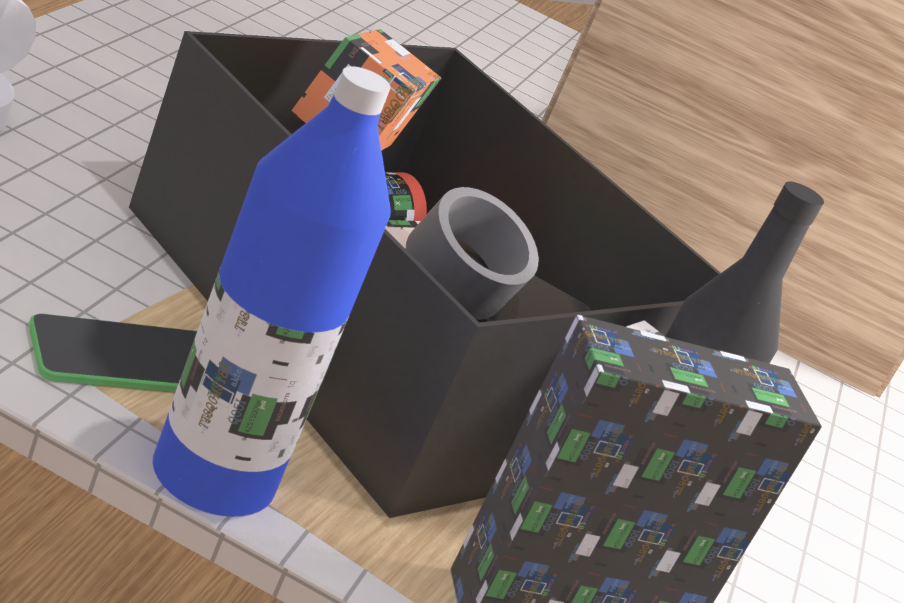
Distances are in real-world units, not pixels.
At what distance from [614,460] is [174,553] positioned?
1.234m

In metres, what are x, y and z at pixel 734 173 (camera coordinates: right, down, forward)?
(0.276, -0.125, 1.510)

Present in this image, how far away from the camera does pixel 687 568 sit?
1019 mm

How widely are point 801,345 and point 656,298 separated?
1.099 ft

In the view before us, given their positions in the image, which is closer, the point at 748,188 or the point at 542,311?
the point at 542,311

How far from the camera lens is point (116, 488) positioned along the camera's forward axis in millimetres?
1035

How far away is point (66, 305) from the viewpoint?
116.6 cm

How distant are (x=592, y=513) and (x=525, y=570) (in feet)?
0.198

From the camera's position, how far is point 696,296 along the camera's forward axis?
1117 millimetres

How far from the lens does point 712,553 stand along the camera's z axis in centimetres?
101.5

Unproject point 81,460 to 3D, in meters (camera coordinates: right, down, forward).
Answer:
(-0.248, 0.107, 1.035)

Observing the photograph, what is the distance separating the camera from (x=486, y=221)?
1.239m

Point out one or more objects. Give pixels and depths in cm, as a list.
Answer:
- bottle [278, 306]: 94.8 cm

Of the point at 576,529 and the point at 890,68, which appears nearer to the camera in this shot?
the point at 576,529

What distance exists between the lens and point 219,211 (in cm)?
122.4

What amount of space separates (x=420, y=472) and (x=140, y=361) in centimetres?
22.4

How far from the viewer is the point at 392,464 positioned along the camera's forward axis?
109.0cm

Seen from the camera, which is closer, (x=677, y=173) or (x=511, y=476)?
(x=511, y=476)
